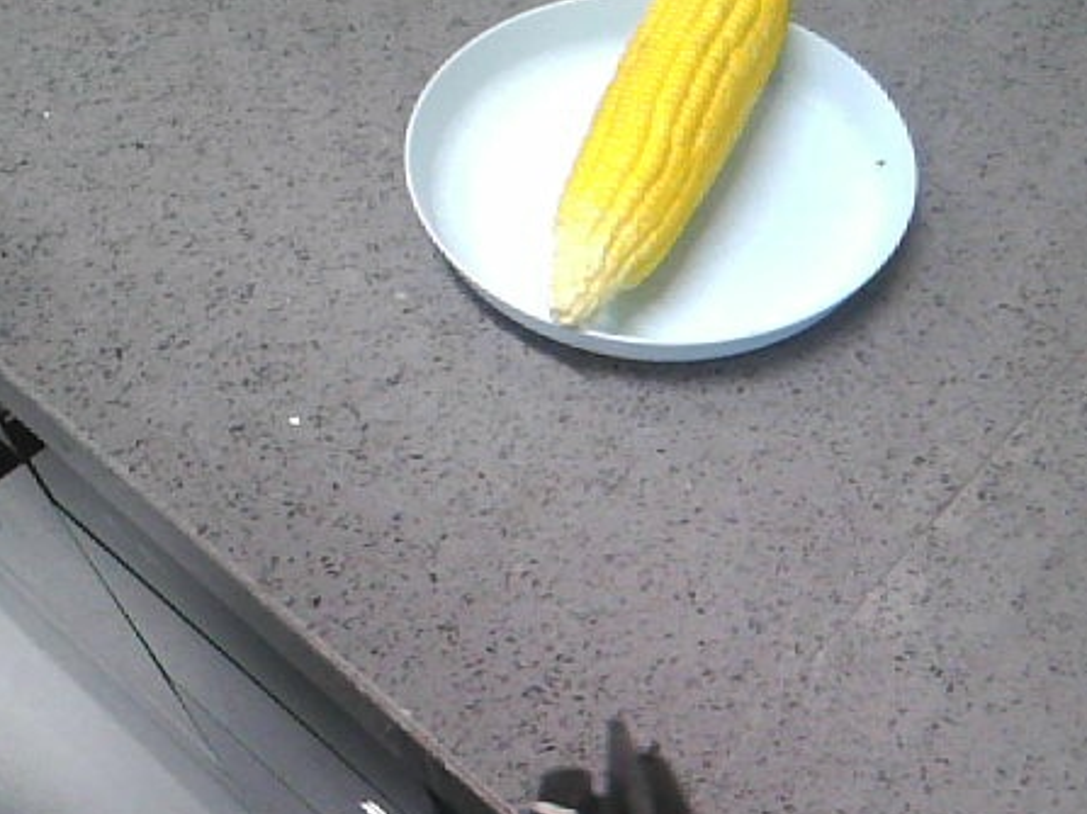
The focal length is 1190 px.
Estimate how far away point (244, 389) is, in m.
0.395
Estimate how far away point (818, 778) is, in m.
0.330
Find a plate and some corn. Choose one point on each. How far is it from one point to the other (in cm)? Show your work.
Plate: pixel (806, 215), depth ≈ 44.2 cm
Corn: pixel (703, 52), depth ≈ 41.7 cm
Gap in the image plane ≈ 6.4 cm
Depth gap = 44.2 − 41.7 = 2.5 cm
Straight-line distance = √(gap in the image plane² + depth gap²) = √(6.4² + 2.5²) = 6.9 cm
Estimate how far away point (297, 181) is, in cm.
44.7
